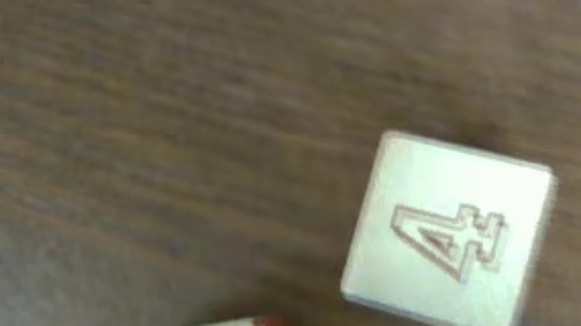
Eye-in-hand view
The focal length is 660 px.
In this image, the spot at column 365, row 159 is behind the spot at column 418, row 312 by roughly 4 cm.
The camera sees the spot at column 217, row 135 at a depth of 16 cm.
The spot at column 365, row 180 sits 15 cm from the camera.
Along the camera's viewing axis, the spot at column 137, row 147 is 17 cm out.
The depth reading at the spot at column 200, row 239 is 16 cm.
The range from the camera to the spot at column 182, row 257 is 16 cm.
